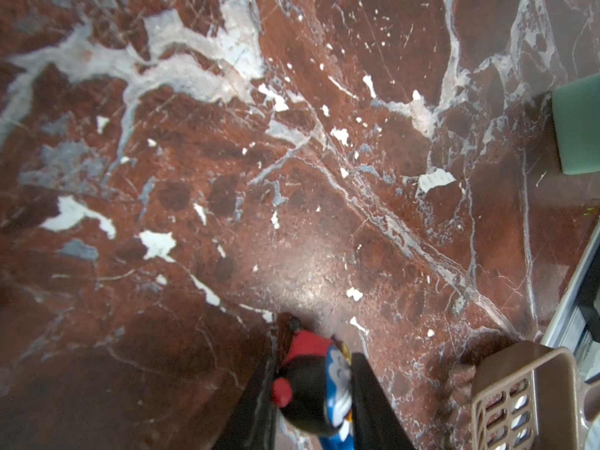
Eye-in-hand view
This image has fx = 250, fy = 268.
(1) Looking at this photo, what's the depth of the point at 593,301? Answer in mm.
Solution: 183
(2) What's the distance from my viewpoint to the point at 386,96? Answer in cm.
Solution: 12.0
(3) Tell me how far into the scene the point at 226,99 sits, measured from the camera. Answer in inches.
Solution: 3.7
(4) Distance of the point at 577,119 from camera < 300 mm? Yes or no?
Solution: yes
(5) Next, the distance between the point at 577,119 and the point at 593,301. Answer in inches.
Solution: 5.2
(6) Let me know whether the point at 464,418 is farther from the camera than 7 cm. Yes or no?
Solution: yes
